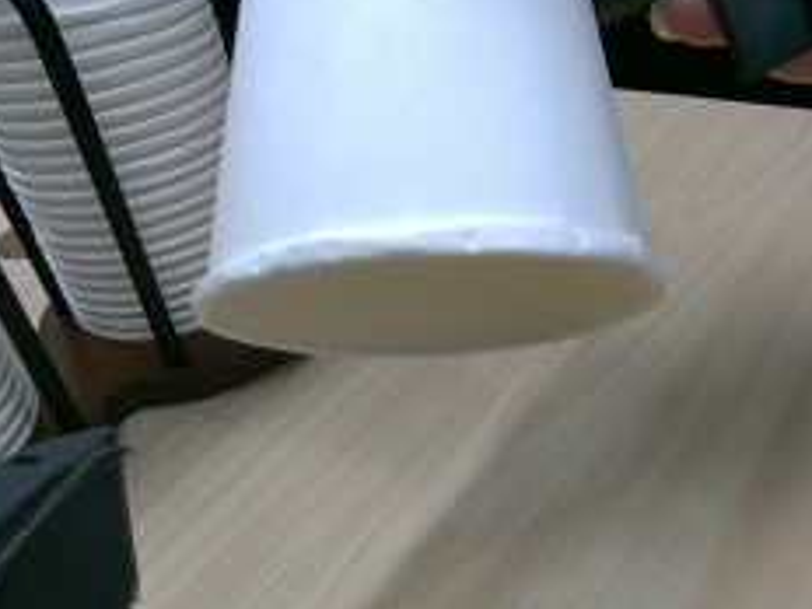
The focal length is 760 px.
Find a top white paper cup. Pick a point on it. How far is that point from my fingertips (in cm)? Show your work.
Where the fingertips would meet: pixel (507, 447), depth ≈ 11.4 cm
Top white paper cup: pixel (428, 225), depth ≈ 9.5 cm
Ahead = object depth - fingertip depth = 9.5 - 11.4 = -1.9 cm
Right of the fingertips ≈ -1.1 cm
Down from the fingertips ≈ -2.9 cm
Straight-line distance = sqrt(ahead^2 + right^2 + down^2) = sqrt((-1.9)^2 + (-1.1)^2 + (-2.9)^2) = 3.6 cm
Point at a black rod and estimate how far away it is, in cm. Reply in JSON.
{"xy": [50, 386], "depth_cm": 20.6}
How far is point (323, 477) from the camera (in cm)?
21.0
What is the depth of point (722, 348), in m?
0.24
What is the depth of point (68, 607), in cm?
7.1
